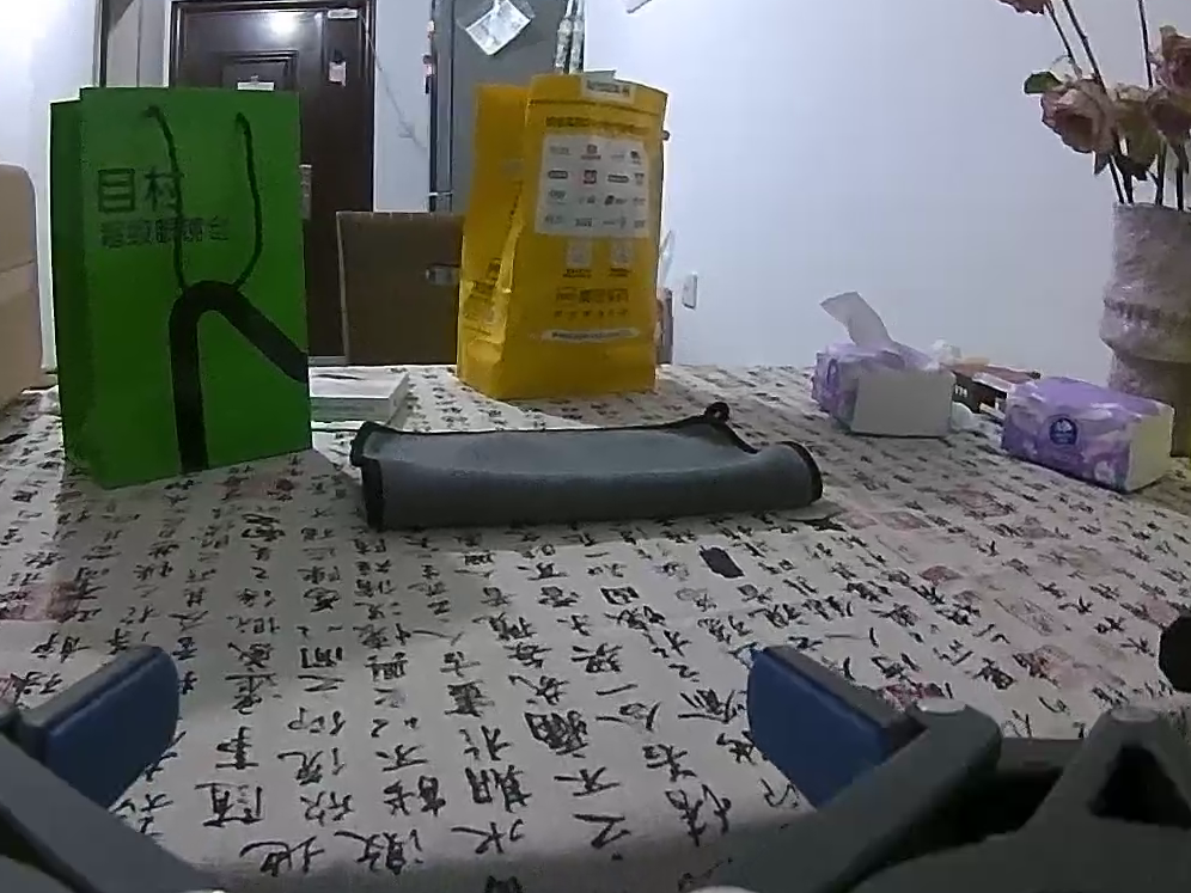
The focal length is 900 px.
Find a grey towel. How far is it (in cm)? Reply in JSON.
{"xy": [585, 477], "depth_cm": 53.9}
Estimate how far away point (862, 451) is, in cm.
70.1
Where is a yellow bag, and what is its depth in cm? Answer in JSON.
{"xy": [567, 261], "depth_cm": 82.3}
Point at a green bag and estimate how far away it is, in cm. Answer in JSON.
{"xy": [182, 283], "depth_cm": 59.1}
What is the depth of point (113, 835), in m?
0.068
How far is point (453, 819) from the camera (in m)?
0.269
